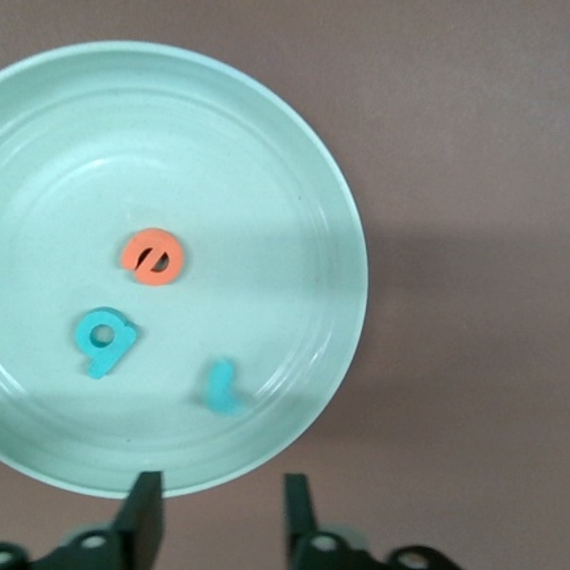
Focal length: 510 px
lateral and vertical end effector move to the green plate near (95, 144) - 6 centimeters left / 13 centimeters up
